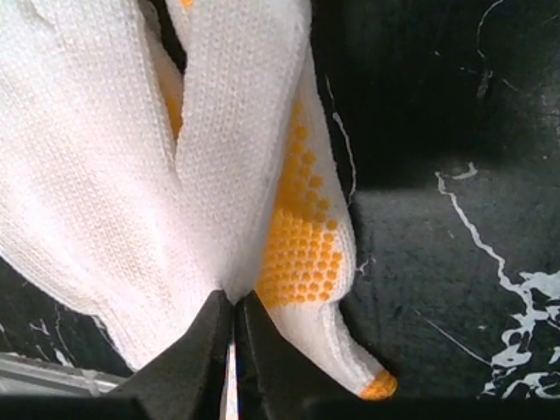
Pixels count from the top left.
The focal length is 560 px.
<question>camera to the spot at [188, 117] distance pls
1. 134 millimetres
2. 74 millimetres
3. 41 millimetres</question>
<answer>1</answer>
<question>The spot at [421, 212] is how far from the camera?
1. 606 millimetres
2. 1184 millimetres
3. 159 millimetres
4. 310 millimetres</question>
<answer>3</answer>
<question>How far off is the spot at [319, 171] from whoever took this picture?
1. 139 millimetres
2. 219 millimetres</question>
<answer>1</answer>
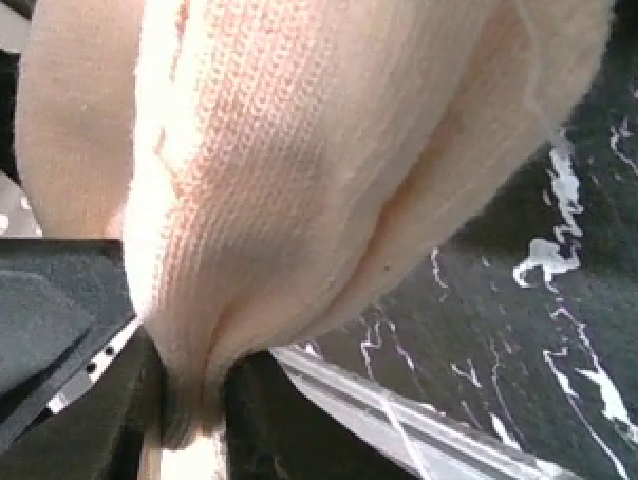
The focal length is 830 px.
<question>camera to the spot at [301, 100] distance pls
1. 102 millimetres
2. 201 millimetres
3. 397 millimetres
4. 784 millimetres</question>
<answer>1</answer>
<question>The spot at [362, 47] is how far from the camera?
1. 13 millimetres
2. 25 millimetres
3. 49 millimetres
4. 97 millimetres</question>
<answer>4</answer>
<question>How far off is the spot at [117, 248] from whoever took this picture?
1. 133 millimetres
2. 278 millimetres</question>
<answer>1</answer>
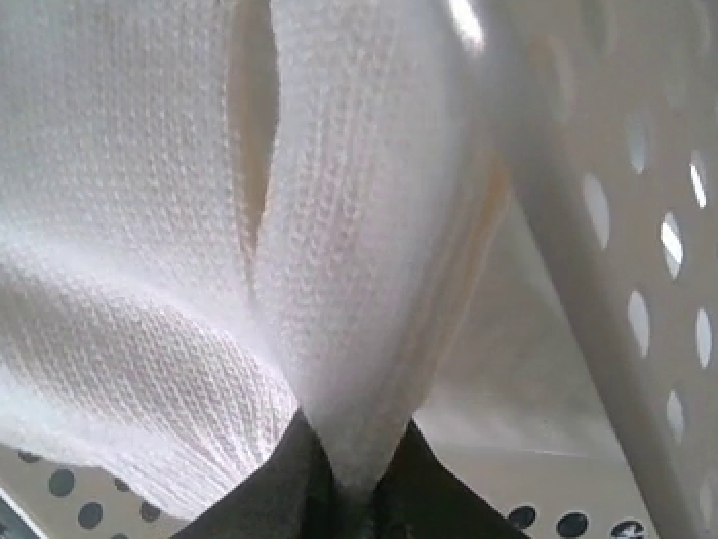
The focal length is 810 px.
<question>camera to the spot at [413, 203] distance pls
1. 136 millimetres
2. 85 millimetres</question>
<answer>2</answer>
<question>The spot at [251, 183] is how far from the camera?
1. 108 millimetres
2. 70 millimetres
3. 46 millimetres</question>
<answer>1</answer>
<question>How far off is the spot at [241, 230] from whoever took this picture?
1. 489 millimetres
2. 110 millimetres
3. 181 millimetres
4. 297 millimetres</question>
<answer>2</answer>
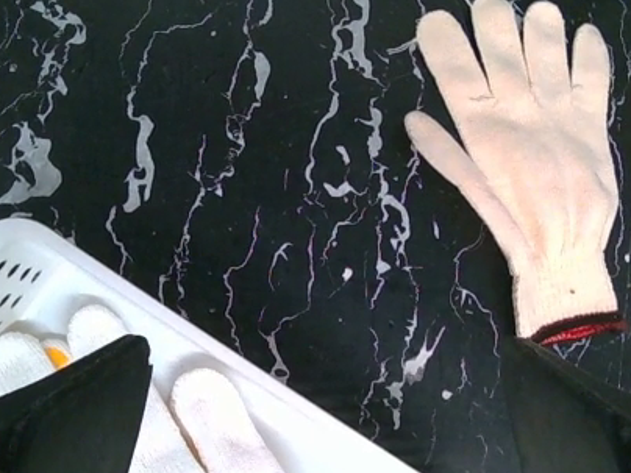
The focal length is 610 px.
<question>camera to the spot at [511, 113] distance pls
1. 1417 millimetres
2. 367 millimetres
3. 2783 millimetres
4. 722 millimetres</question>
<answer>2</answer>
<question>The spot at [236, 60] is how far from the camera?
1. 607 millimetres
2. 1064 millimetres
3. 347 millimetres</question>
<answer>3</answer>
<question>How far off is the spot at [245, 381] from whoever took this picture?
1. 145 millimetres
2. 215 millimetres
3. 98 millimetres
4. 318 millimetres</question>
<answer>4</answer>
